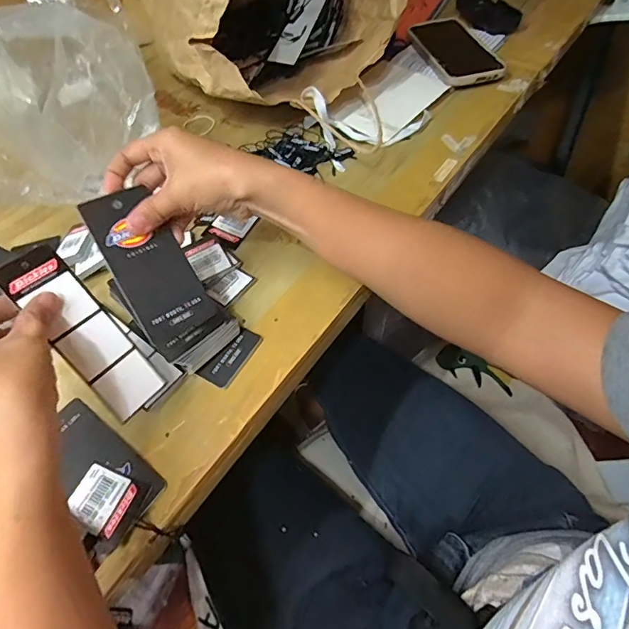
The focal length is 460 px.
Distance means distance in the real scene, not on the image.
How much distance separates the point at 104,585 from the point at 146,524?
0.035 m

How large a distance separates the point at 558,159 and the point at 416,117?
0.869 metres

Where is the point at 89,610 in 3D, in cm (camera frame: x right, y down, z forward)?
(-10.1, 13.2, 23.2)

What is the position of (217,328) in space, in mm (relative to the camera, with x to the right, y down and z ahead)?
(-73, 8, 357)

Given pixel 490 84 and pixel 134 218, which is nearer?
pixel 134 218

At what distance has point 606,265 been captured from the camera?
621mm

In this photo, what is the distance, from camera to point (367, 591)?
43.1cm

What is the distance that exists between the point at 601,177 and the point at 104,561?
132.6 cm

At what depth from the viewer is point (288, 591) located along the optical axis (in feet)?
1.457

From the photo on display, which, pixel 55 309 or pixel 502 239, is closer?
pixel 55 309

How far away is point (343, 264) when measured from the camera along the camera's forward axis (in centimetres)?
32.7

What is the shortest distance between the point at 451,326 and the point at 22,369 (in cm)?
25.4

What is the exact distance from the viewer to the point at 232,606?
469mm

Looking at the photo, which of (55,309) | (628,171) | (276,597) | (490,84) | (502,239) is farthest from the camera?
(628,171)

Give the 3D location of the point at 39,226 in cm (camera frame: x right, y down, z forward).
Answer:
(-28.3, -9.3, 48.2)

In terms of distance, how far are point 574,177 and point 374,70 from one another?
0.906 meters

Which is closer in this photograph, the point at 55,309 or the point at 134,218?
the point at 55,309

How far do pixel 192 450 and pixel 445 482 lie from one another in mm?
273

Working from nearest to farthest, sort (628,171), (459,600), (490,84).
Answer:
1. (459,600)
2. (490,84)
3. (628,171)

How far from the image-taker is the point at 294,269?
41.1 centimetres

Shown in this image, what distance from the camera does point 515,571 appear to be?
356mm

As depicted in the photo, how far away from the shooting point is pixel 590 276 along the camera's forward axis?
0.661m

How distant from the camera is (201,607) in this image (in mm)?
521
